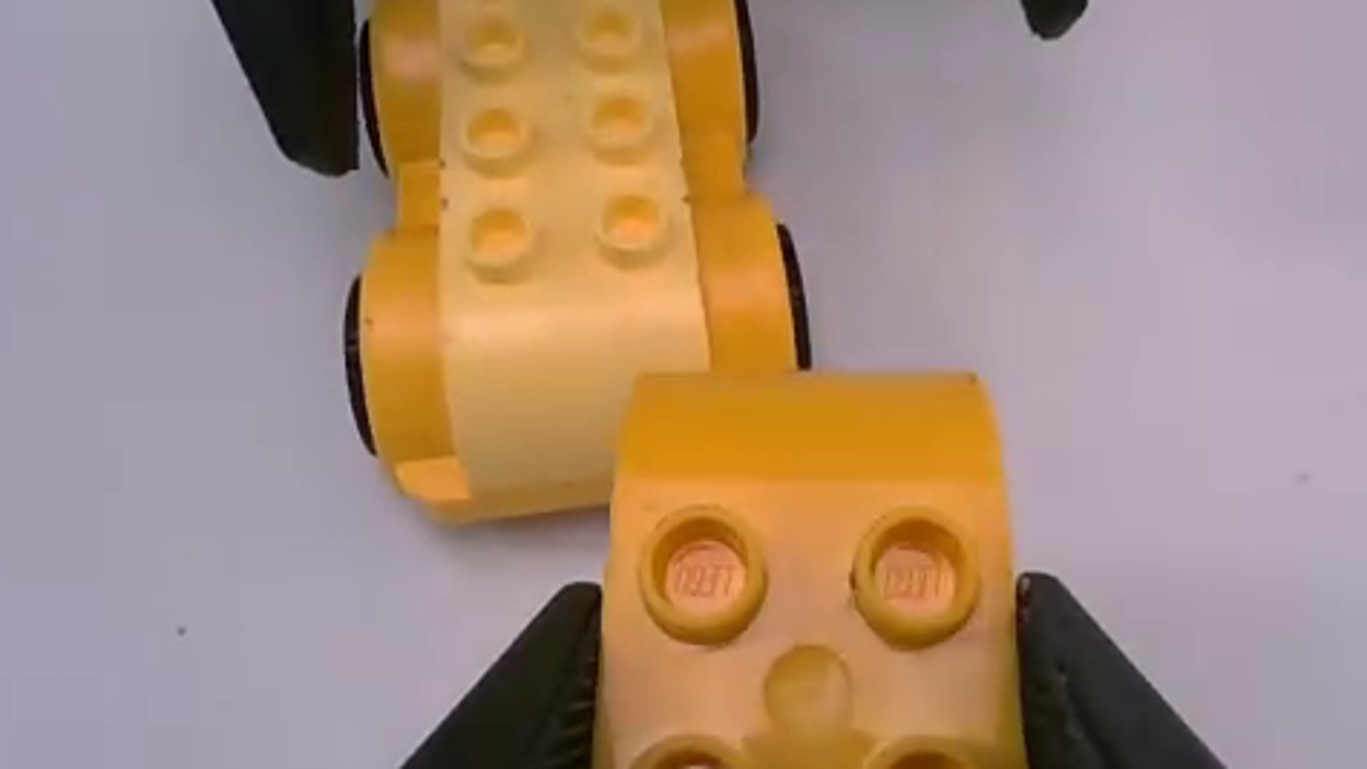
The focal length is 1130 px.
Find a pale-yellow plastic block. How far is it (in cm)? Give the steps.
Position in the image: (810, 741)
Edge pixels: (602, 640), (1011, 640)
Span in the image = 1011 − 602 = 409 px
Physical span ≈ 3.0 cm
Distance from the camera = focal length × physical span / span in the image = 1130 × 3.0 / 409 = 8.3 cm
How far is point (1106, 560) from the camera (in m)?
0.164
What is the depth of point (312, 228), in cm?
18.6
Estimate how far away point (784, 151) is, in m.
0.200
